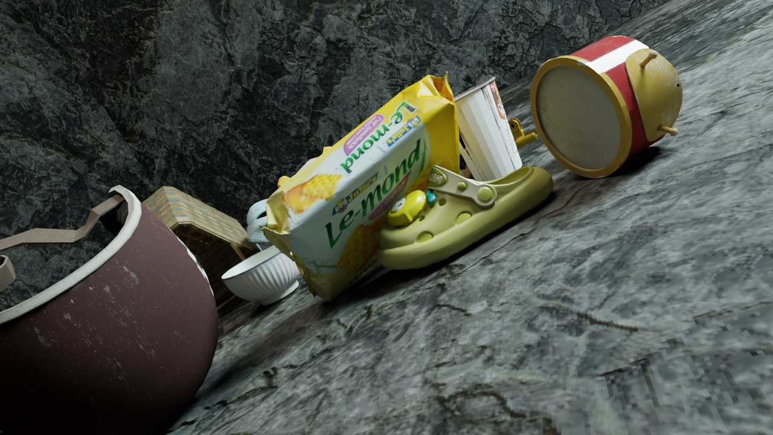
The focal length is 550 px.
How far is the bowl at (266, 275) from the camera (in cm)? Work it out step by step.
Edge pixels: (234, 294), (294, 261)
Real size parallel to the image plane ~ 9.6 cm
Apparent size = sqrt((294 - 234)**2 + (294 - 261)**2) = 68 px
Distance = focal length * real size / apparent size = 550 * 9.6 / 68 = 77.6 cm
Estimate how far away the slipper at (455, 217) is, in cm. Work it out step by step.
Edge pixels: (379, 262), (542, 168)
Real size parallel to the image plane ~ 18.6 cm
Apparent size = sqrt((542 - 379)**2 + (262 - 168)**2) = 188 px
Distance = focal length * real size / apparent size = 550 * 18.6 / 188 = 54.4 cm
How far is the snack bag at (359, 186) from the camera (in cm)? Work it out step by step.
Edge pixels: (274, 245), (453, 92)
Real size parallel to the image plane ~ 25.0 cm
Apparent size = sqrt((453 - 274)**2 + (245 - 92)**2) = 235 px
Distance = focal length * real size / apparent size = 550 * 25.0 / 235 = 58.5 cm
